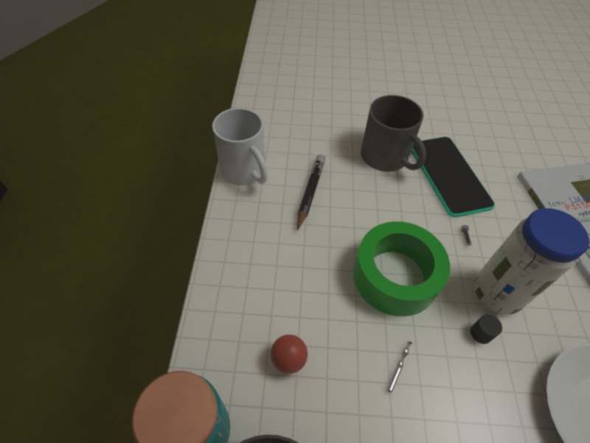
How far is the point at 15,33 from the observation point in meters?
2.22

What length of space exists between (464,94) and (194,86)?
1654 millimetres

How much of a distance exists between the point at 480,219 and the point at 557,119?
30.7 centimetres

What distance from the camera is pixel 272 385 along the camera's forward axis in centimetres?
46.2

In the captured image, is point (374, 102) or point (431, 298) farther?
point (374, 102)

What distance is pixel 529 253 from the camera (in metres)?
0.42

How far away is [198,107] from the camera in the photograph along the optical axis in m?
2.03

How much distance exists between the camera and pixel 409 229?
1.751 feet

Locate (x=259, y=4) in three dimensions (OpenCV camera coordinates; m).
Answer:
(-0.084, -0.510, 0.956)

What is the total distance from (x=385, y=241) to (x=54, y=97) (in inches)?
82.91

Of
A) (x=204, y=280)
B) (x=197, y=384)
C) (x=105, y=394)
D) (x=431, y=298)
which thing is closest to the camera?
(x=197, y=384)

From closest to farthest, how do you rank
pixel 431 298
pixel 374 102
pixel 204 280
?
pixel 431 298
pixel 204 280
pixel 374 102

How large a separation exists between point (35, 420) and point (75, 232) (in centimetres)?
66.8

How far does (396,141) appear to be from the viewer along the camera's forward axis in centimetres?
60.3

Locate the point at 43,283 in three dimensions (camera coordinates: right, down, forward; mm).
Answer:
(-897, 223, 1449)

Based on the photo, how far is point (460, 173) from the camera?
2.124 feet

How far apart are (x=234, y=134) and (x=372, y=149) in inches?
8.50

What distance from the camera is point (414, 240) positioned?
0.53m

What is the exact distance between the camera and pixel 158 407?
13.85 inches

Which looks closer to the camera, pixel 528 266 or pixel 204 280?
pixel 528 266

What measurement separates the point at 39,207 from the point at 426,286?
166.9 centimetres

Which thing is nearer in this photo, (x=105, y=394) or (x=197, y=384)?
(x=197, y=384)

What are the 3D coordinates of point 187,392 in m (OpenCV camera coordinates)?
(-0.095, 0.151, 0.360)
